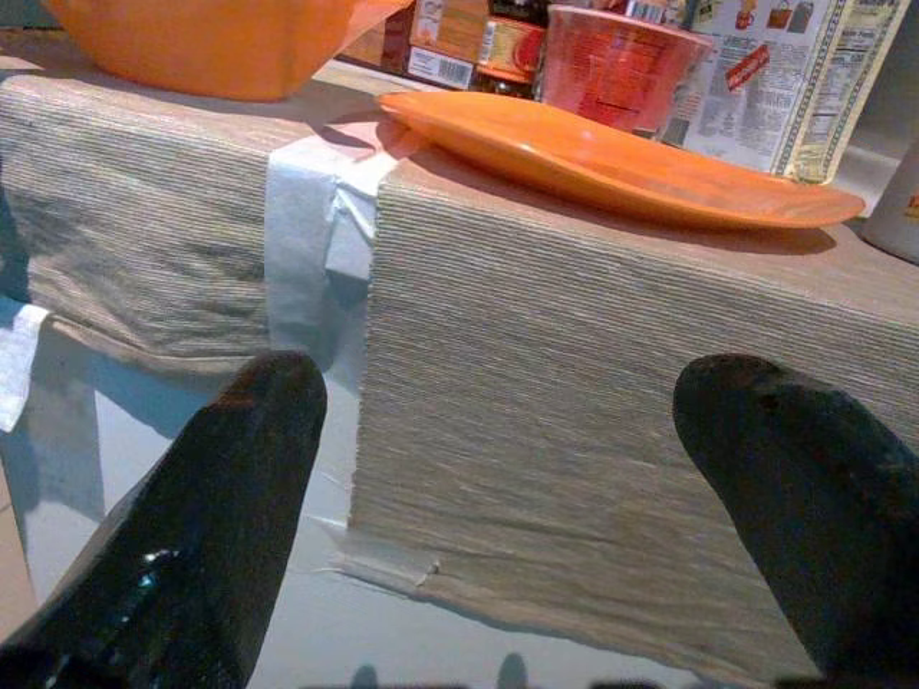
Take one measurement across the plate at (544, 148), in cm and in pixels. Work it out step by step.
True size ~ 16.7 cm
Opposite edges: (380, 101), (816, 226)
Apparent size = sqrt((816 - 380)**2 + (226 - 101)**2) = 454 px
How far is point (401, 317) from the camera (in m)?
0.206
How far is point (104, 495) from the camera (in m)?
0.312
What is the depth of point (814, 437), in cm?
7.1
